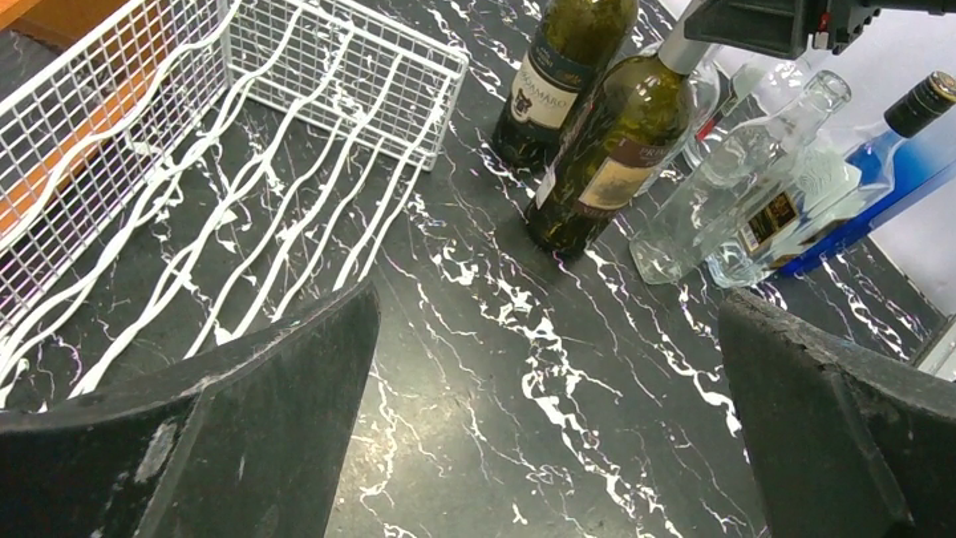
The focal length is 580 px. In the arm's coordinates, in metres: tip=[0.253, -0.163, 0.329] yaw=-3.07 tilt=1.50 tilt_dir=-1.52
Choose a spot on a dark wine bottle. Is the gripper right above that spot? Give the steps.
Dark wine bottle: at (627, 129)
Where the gripper would land: (372, 502)
Gap right in the image: about 0.114 m
Gap up in the image: about 0.226 m
Image right, in the arm's axes = (cos(yaw), sin(yaw)) = (cos(-3.07), sin(-3.07)) = (-0.997, -0.072)
Image up, in the arm's axes = (-sin(yaw), cos(yaw)) = (0.072, -0.997)
Move = gap right * image right + gap up * image up = 0.114 * (-0.997, -0.072) + 0.226 * (0.072, -0.997) = (-0.097, -0.234) m
New position = tip + move = (0.253, -0.163) + (-0.097, -0.234) = (0.156, -0.397) m
Distance to move = sqrt((-0.097)^2 + (-0.234)^2) = 0.253 m
Lined up (within 0.02 m)? 0.253 >= 0.02, so no
